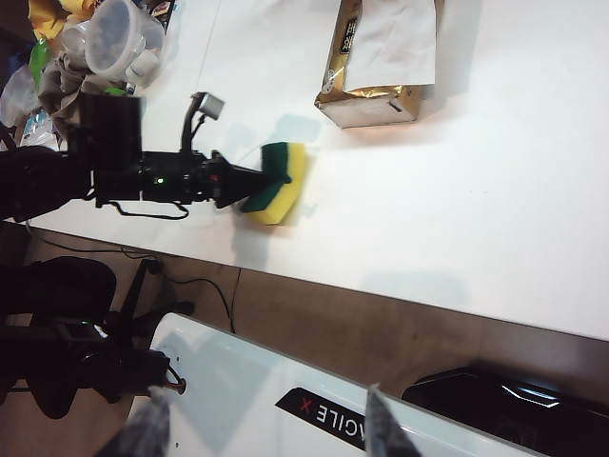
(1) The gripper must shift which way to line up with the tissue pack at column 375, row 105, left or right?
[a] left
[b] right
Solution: b
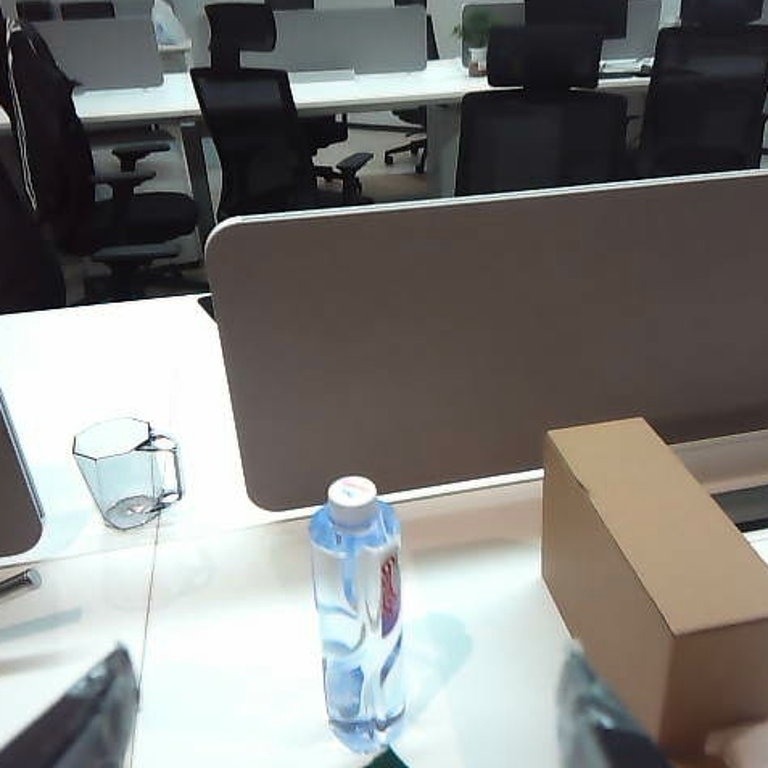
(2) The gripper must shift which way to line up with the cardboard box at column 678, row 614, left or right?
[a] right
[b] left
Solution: a
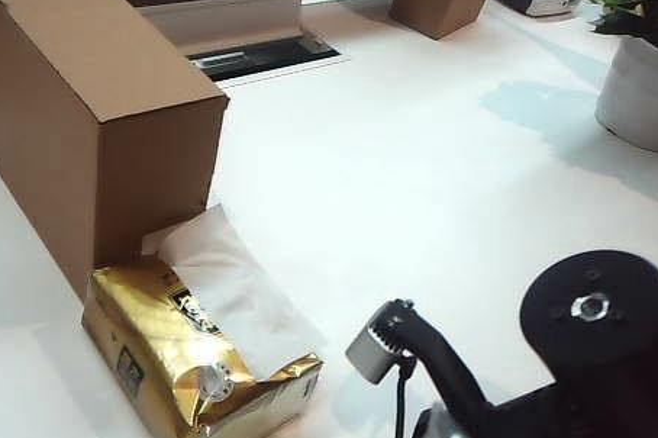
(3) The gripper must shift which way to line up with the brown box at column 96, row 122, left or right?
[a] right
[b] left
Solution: b
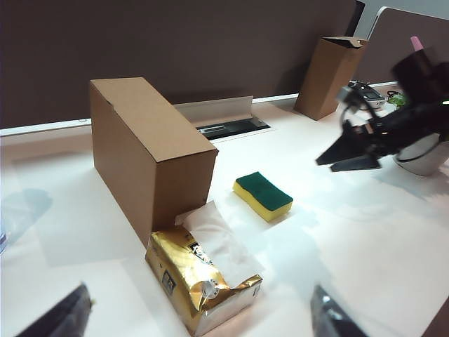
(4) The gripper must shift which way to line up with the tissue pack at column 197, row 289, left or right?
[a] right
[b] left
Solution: b
